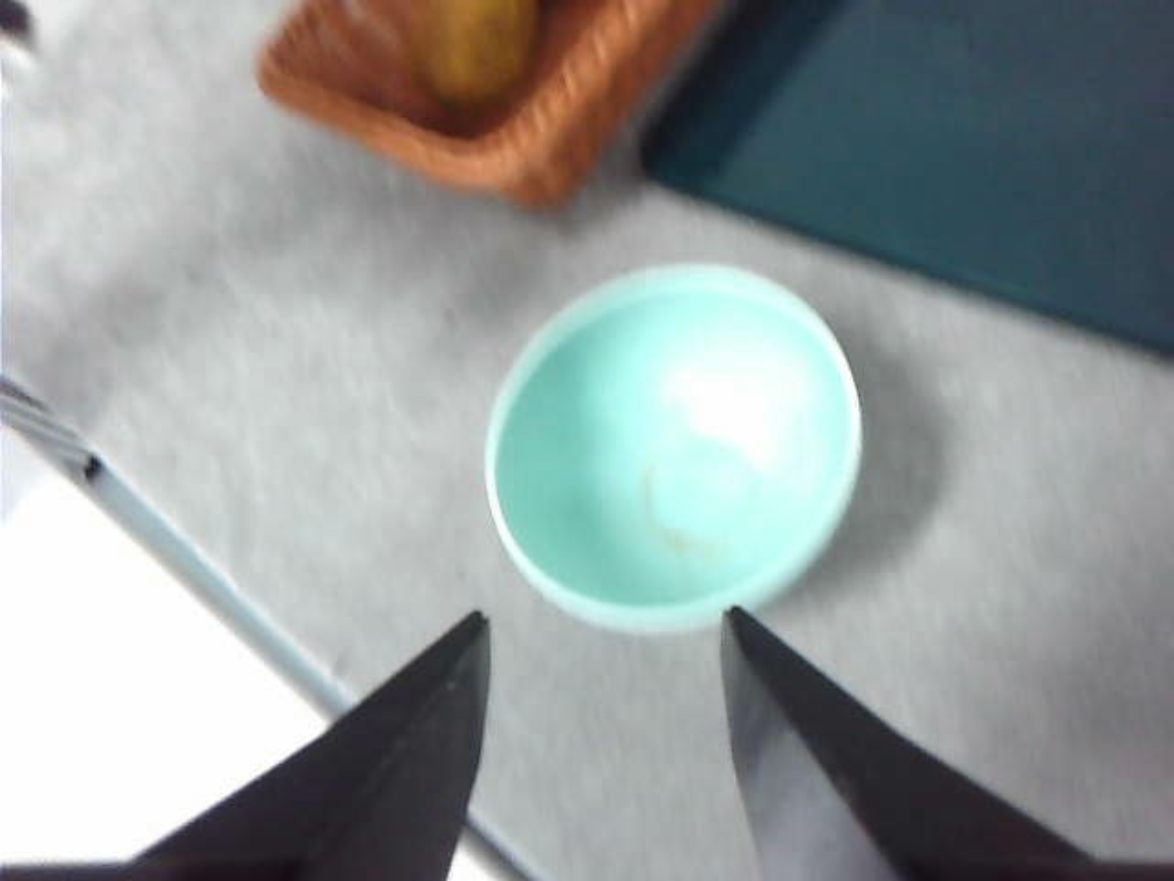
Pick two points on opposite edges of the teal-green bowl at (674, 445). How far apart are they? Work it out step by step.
Physical size ≈ 12.4 cm
Opposite edges: (673, 267), (673, 628)
Size in pixels = 628 - 267 = 361 px
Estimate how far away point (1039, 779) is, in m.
0.235
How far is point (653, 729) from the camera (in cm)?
27.7
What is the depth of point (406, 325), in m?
0.387
